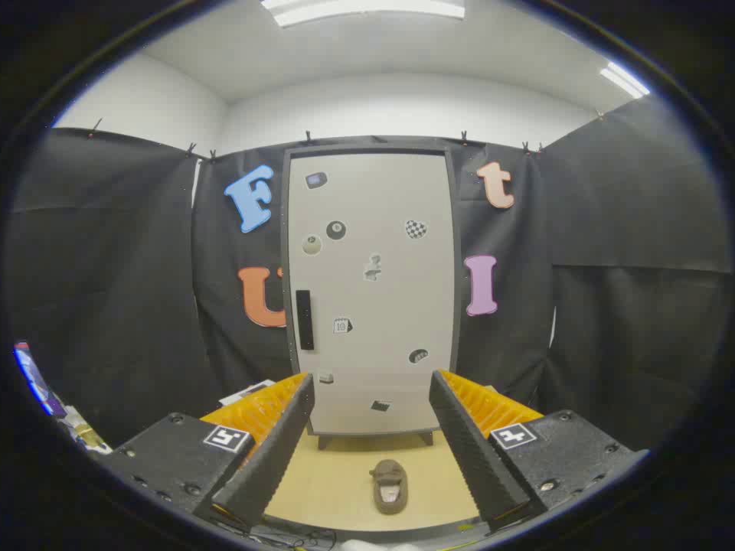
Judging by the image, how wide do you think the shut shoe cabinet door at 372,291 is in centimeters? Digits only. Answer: 36.3
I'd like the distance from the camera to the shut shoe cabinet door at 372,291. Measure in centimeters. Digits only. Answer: 53.0
